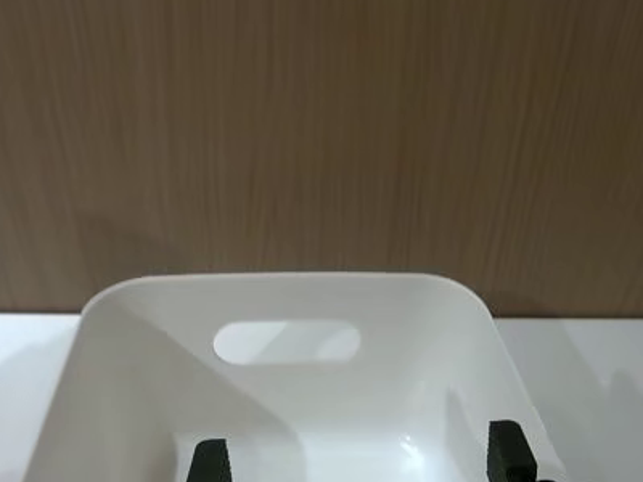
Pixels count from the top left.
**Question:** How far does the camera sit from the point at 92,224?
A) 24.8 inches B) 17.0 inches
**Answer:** B) 17.0 inches

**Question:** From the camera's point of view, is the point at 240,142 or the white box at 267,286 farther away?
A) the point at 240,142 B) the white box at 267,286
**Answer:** A) the point at 240,142

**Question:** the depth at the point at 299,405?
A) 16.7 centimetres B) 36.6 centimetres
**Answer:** B) 36.6 centimetres

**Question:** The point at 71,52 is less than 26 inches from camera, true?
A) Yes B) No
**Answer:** A) Yes

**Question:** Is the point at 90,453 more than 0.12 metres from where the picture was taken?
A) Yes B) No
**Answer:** A) Yes

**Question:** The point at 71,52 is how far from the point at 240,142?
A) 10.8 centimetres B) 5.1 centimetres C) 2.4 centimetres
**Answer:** A) 10.8 centimetres

